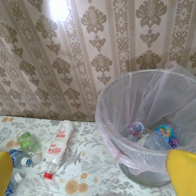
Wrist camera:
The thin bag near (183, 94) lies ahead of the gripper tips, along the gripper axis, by 0.318m.
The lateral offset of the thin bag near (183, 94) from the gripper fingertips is 0.261m to the right.
